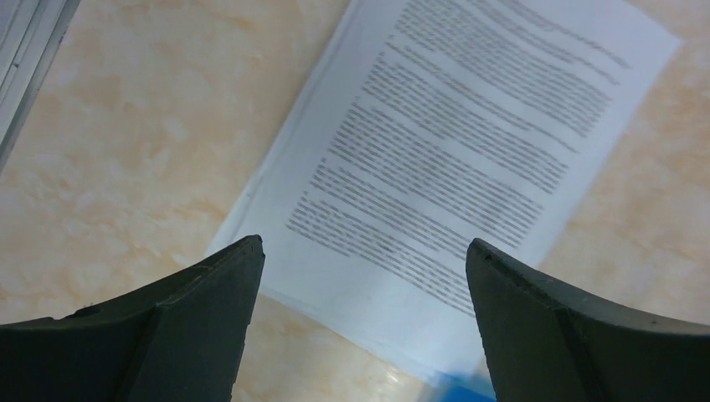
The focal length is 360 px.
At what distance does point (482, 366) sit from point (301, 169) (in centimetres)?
21.2

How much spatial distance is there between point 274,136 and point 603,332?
0.750 feet

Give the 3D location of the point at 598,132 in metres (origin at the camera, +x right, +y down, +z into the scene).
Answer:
(0.179, -0.052, 0.271)

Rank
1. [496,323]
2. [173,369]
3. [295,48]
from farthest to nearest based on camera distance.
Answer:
[295,48] > [496,323] > [173,369]

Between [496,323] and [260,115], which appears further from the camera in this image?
[260,115]

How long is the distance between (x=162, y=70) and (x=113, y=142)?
0.198 feet

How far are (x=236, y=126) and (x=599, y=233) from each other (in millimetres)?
288

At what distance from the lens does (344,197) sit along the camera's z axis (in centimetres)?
26.2

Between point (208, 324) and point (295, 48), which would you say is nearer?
point (208, 324)

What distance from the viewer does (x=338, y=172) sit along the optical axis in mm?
260

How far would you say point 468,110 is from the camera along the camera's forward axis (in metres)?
0.261

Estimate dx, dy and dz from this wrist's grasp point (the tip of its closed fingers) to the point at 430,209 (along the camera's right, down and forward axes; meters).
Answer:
(0.052, -0.013, 0.119)

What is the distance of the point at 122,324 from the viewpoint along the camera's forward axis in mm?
65

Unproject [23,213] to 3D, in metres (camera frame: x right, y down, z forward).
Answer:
(-0.236, 0.009, 0.250)

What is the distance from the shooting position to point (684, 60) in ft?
0.890

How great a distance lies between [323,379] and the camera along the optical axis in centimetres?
28.1

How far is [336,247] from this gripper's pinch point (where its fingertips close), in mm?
120

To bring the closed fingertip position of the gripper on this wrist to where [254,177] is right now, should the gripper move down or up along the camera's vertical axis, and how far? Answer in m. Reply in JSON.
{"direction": "up", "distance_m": 0.036}

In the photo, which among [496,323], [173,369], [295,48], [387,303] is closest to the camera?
[173,369]

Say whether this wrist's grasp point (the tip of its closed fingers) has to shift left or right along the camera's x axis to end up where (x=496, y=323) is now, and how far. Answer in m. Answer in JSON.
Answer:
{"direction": "right", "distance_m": 0.043}

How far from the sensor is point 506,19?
25.6 cm

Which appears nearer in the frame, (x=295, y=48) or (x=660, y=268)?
(x=295, y=48)

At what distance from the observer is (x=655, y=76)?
271 millimetres

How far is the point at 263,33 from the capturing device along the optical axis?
0.246 meters

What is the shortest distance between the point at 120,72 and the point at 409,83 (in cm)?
19.7

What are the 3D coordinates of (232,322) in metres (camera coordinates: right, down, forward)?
(-0.042, 0.039, 0.117)

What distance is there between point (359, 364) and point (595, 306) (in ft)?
0.766
